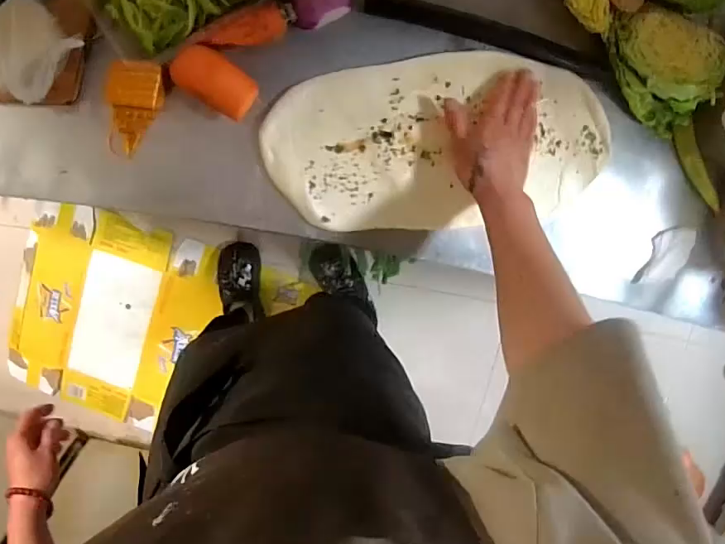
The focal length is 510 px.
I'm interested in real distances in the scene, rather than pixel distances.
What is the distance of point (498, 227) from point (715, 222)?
0.474 m

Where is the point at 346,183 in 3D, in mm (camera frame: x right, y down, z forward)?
(-17, -97, 554)

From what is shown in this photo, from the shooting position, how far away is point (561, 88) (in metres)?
0.566

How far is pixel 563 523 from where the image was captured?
19.9 cm

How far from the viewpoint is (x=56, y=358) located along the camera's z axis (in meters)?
1.420

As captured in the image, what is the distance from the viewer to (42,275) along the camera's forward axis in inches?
53.41

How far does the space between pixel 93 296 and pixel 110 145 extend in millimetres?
1024

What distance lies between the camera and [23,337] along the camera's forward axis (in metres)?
1.402

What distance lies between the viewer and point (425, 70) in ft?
1.782

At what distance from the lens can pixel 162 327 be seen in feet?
4.725

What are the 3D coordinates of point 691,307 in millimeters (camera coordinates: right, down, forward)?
(523, 43, 685)

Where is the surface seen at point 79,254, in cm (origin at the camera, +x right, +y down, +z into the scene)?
(-83.5, -6.6, 135.1)

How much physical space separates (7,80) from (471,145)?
508 mm

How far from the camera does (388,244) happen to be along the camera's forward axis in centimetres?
59.2

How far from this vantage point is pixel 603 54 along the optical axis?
22.53 inches
